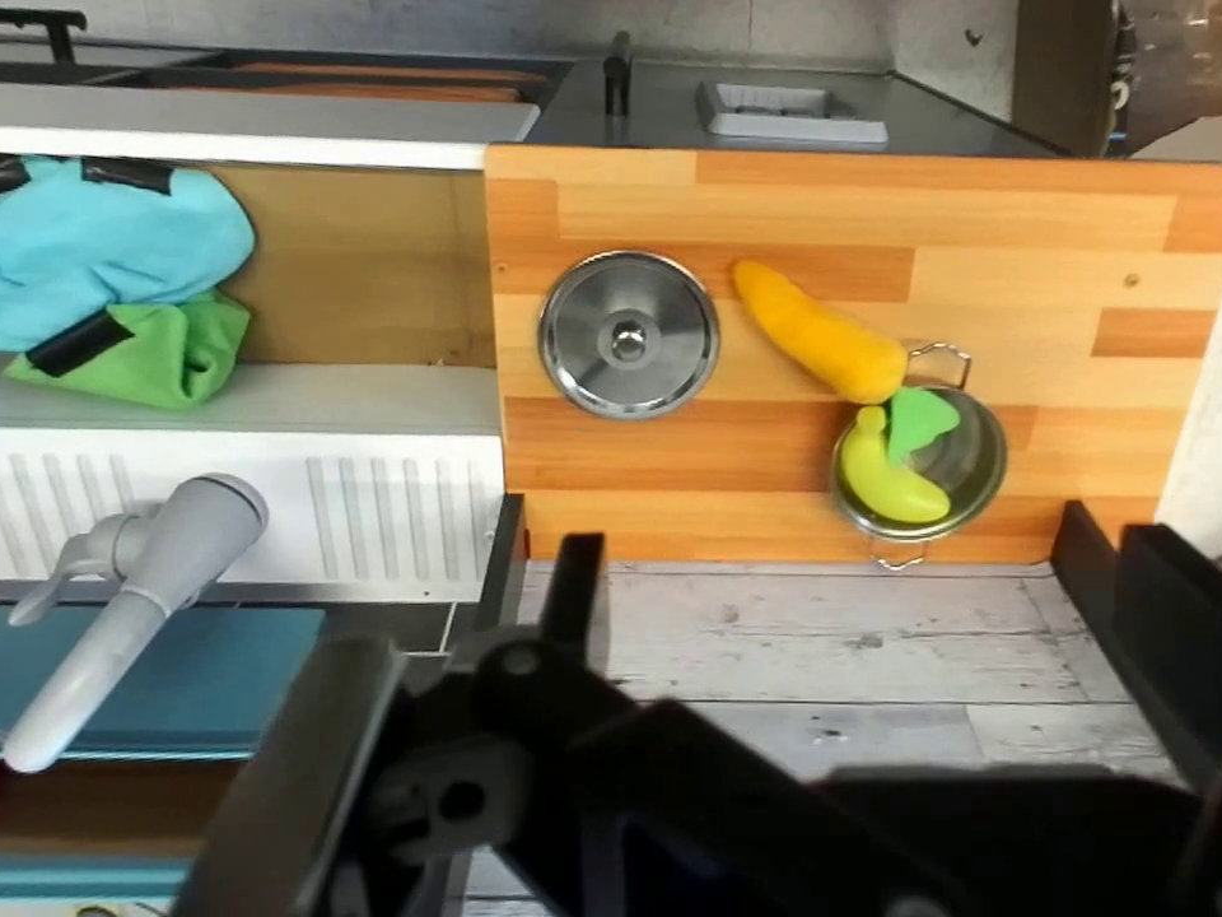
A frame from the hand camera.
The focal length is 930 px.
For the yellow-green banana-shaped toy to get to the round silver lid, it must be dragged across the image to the left.
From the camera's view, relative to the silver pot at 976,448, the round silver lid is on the left.
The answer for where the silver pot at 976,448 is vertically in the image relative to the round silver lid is down.
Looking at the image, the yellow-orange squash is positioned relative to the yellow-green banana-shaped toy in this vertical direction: up.
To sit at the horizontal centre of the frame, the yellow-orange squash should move left.
